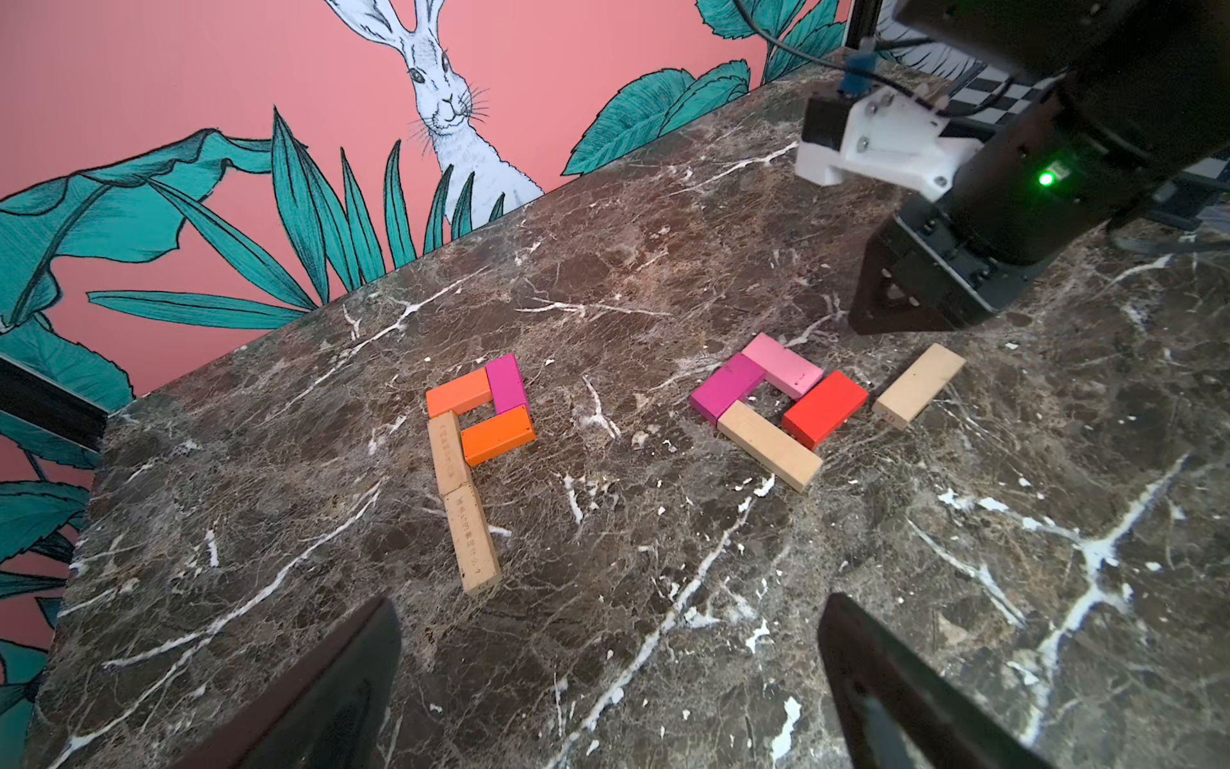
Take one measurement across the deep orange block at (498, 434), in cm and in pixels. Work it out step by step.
Real size ≈ 6.1 cm
Endpoints: (463, 450), (530, 421)
Size in the image = sqrt((530 - 463)^2 + (450 - 421)^2) = 73 px
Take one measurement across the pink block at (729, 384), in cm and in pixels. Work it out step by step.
Real size ≈ 6.3 cm
Endpoints: (700, 412), (753, 362)
Size in the image = sqrt((753 - 700)^2 + (412 - 362)^2) = 73 px
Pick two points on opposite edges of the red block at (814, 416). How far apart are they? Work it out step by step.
Real size ≈ 6.6 cm
Endpoints: (793, 436), (853, 381)
Size in the image = sqrt((853 - 793)^2 + (436 - 381)^2) = 81 px
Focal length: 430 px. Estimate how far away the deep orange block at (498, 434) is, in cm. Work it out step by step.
Distance from the camera = focal length * real size / size in the image = 430 * 6.1 / 73 = 35.9 cm
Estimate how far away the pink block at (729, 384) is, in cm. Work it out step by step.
Distance from the camera = focal length * real size / size in the image = 430 * 6.3 / 73 = 37.1 cm
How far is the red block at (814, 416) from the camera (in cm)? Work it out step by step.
Distance from the camera = focal length * real size / size in the image = 430 * 6.6 / 81 = 35.0 cm
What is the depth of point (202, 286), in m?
0.49
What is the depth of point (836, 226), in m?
0.46
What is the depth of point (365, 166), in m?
0.51
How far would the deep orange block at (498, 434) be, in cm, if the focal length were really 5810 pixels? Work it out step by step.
Distance from the camera = focal length * real size / size in the image = 5810 * 6.1 / 73 = 485.5 cm
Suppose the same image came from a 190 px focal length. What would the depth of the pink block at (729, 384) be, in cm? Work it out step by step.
Distance from the camera = focal length * real size / size in the image = 190 * 6.3 / 73 = 16.4 cm
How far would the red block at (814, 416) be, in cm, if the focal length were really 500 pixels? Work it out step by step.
Distance from the camera = focal length * real size / size in the image = 500 * 6.6 / 81 = 40.7 cm
